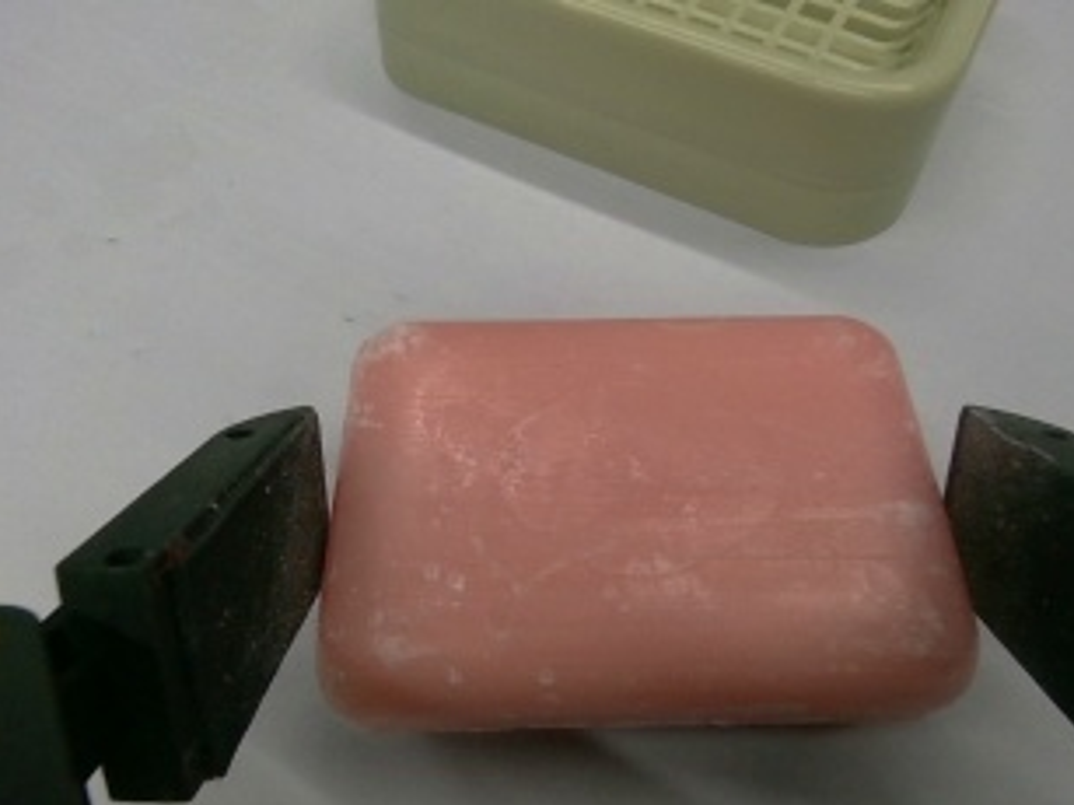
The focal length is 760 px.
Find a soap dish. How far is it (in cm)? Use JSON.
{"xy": [753, 103], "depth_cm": 13.2}
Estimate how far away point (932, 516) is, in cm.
8.1
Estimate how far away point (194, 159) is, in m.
0.161
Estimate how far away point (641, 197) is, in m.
0.156
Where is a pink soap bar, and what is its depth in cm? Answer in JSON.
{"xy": [638, 544], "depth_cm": 7.8}
